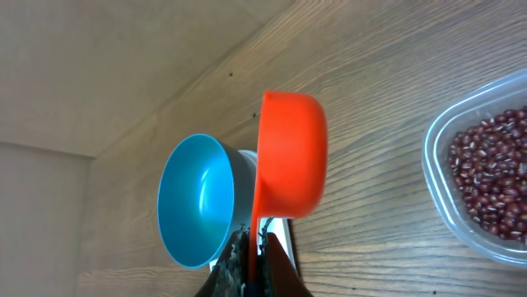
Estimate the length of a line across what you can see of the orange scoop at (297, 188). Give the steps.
True size ≈ 2.3 cm
Opposite edges: (255, 185), (322, 191)
Apparent size = √((322 − 255)² + (191 − 185)²) = 67 px
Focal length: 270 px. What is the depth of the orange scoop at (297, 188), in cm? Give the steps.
Depth = focal length × true size / apparent size = 270 × 2.3 / 67 = 9.3 cm
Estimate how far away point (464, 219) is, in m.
0.189
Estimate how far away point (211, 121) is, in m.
0.518
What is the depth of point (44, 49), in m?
0.466
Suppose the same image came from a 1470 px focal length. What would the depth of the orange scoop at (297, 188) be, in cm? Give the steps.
Depth = focal length × true size / apparent size = 1470 × 2.3 / 67 = 50.5 cm
